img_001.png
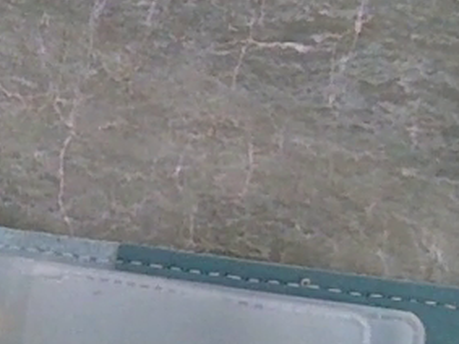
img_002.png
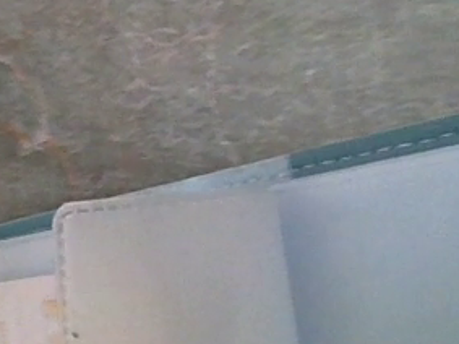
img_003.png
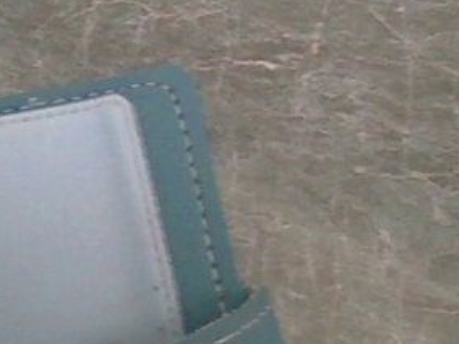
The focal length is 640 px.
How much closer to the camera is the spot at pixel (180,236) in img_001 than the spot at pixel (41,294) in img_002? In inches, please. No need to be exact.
2 inches

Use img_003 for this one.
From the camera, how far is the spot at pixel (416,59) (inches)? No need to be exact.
5 inches

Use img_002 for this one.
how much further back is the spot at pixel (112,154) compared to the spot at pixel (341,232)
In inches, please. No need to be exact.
1 inch

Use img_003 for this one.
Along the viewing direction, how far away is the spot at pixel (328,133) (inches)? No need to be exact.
5 inches

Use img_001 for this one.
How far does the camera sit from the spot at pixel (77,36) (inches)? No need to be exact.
4 inches

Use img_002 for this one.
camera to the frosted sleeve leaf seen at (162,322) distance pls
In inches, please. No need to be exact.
4 inches

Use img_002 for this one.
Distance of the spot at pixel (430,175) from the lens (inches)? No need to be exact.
4 inches

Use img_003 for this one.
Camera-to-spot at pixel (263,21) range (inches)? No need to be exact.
5 inches

